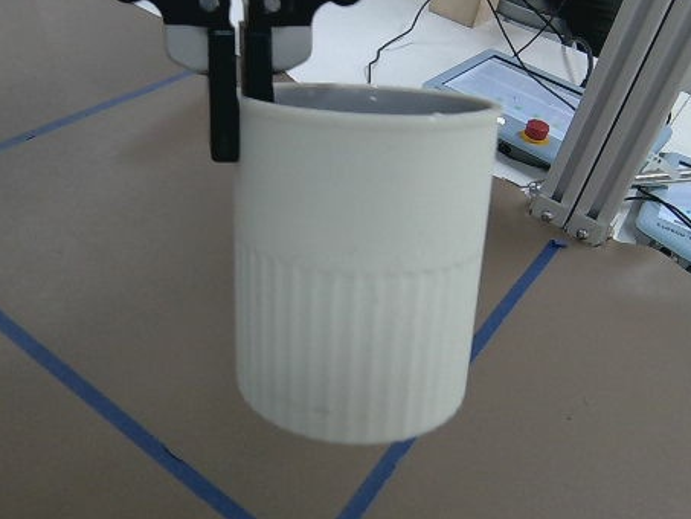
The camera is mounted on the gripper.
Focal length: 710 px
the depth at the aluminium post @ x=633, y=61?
51.3 centimeters
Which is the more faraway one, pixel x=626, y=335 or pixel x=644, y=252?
pixel x=644, y=252
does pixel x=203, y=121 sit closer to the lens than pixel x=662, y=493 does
no
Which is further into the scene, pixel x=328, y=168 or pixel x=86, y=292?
pixel x=86, y=292
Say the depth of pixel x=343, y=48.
108.4 centimeters
